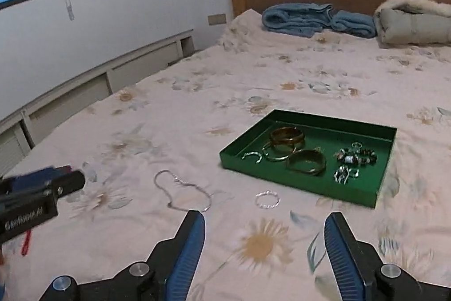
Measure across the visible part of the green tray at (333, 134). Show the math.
True size ~ 30.4 cm
Opposite edges: (241, 135), (386, 168)
Apparent size = sqrt((386 - 241)**2 + (168 - 135)**2) = 149 px
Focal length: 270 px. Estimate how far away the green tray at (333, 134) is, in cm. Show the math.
Depth = focal length * true size / apparent size = 270 * 30.4 / 149 = 55.1 cm
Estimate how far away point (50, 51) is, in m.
1.069
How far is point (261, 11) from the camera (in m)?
1.873
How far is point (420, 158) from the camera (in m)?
0.471
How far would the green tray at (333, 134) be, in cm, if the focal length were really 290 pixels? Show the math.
Depth = focal length * true size / apparent size = 290 * 30.4 / 149 = 59.2 cm
